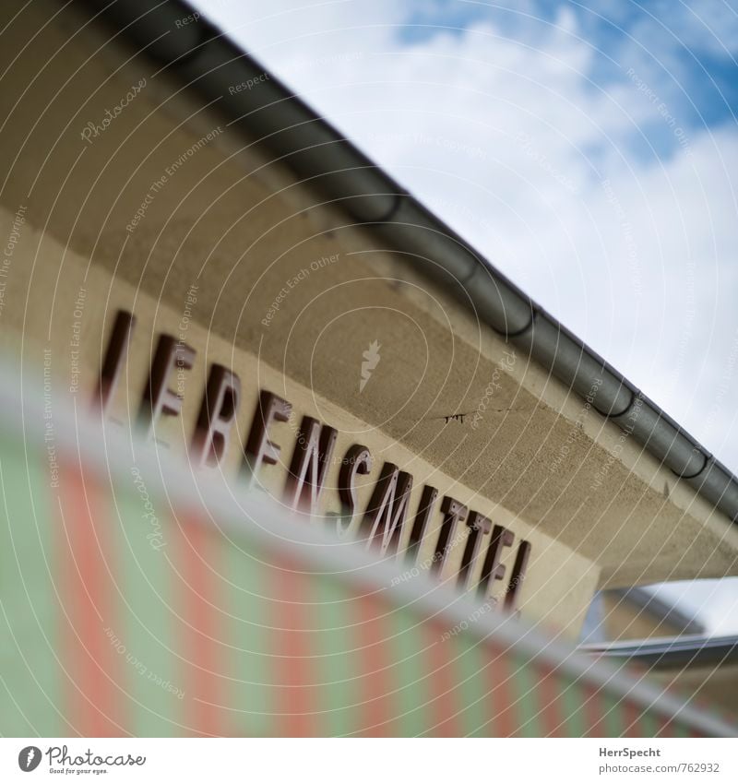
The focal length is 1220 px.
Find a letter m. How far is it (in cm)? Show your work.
Position in the image: (387, 509)
Edges: (380, 551), (396, 465)
Span in pixels = sqrt((396 - 380)**2 + (551 - 465)**2) = 87 px
True span ~ 30.0 cm
Depth = focal length * true span / span in pixels = 1220 * 30.0 / 87 = 420.7 cm
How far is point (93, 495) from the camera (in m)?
3.119
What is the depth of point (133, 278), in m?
3.408
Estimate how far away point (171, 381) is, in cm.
348.1
